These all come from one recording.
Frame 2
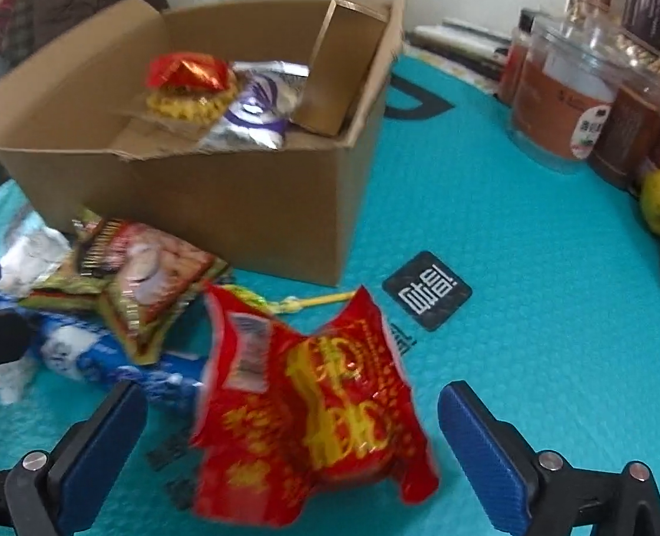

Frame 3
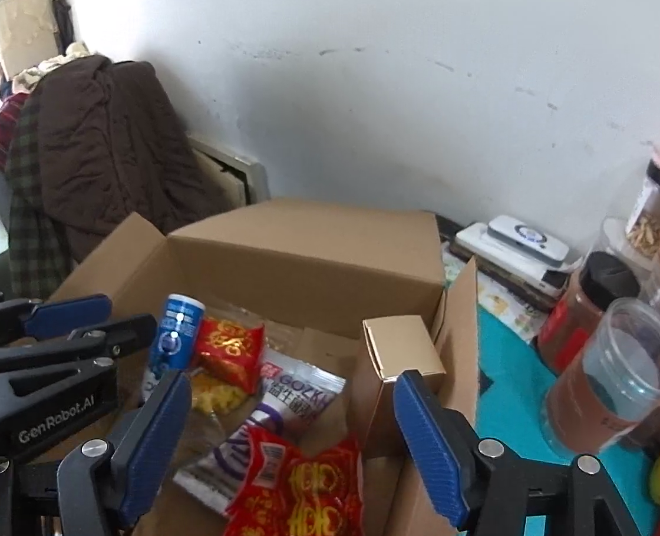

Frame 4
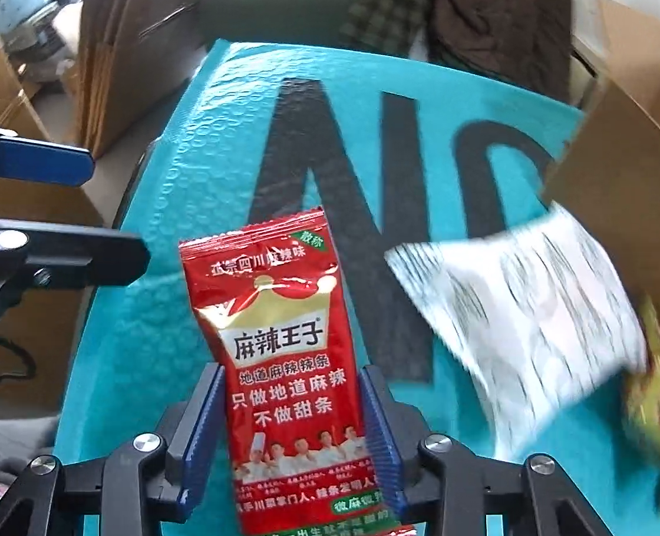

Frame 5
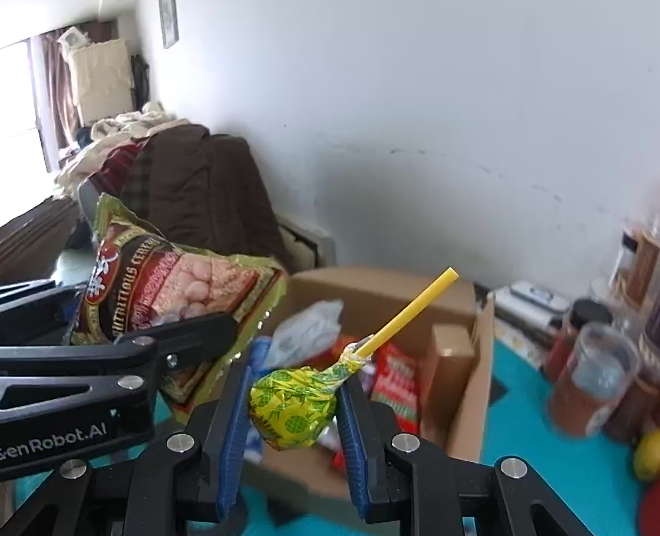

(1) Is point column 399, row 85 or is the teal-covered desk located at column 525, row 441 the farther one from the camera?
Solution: point column 399, row 85
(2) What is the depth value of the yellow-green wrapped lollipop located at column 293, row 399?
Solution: ~0.098 m
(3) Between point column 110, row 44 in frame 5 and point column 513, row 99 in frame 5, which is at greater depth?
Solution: point column 110, row 44 in frame 5
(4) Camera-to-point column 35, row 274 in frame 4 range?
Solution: ~0.070 m
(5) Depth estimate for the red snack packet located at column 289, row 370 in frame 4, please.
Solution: ~0.113 m
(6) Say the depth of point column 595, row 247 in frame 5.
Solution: ~0.418 m
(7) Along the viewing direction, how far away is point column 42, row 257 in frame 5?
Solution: ~0.840 m
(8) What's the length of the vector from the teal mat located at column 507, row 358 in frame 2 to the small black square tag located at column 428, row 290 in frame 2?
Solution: ~0.056 m
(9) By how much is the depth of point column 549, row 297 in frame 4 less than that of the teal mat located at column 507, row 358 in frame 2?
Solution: 0.055 m
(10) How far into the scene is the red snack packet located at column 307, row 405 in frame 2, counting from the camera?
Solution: ~0.126 m
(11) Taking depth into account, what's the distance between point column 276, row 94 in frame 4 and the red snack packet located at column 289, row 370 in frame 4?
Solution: ~0.161 m
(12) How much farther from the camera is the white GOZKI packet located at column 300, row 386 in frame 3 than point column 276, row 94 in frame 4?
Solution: 0.042 m
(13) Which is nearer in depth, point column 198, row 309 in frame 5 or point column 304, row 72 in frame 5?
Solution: point column 198, row 309 in frame 5
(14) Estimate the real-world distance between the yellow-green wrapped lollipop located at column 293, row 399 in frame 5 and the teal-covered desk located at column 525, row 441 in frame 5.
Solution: ~0.348 m
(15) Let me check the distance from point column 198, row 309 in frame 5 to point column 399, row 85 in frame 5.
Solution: ~0.634 m
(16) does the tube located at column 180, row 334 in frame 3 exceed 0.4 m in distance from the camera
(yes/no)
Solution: no
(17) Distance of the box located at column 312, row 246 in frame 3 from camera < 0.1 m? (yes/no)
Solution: no
